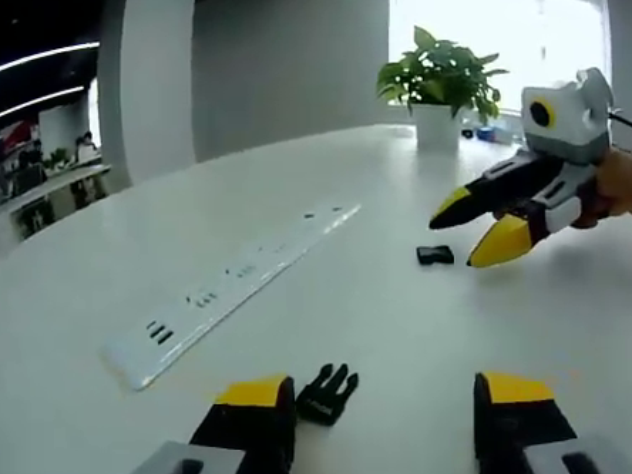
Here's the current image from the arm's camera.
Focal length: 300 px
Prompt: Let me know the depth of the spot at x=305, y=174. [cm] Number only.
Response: 54.8

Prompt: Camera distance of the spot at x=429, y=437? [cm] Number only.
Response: 10.0

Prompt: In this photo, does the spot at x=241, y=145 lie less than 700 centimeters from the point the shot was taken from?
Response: Yep

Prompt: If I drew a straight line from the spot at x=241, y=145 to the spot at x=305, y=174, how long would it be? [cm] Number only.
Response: 269.6

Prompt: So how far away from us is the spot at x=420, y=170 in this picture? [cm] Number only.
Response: 53.7

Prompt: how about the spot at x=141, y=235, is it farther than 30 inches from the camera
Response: Nope

